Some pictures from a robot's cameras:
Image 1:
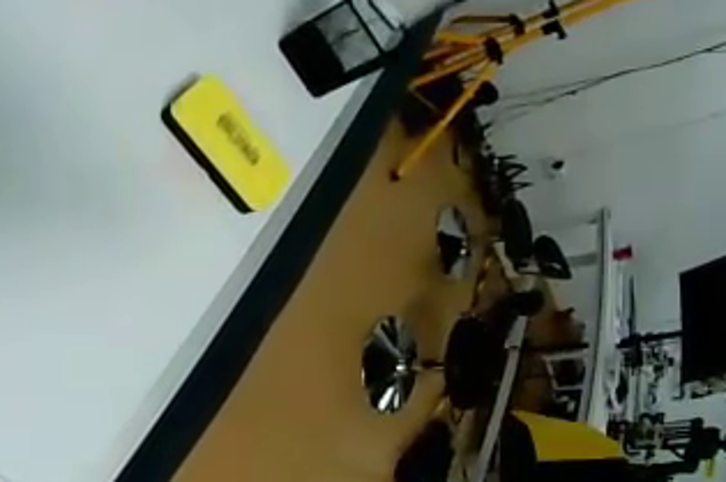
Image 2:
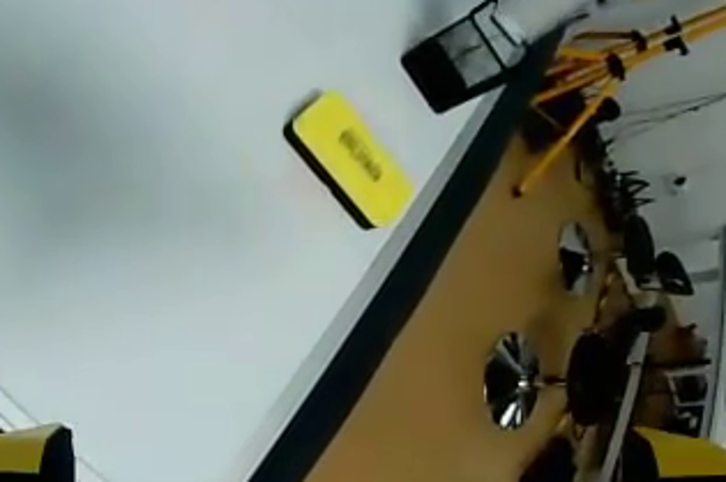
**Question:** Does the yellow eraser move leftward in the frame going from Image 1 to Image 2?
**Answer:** no

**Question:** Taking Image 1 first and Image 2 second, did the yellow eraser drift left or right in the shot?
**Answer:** right

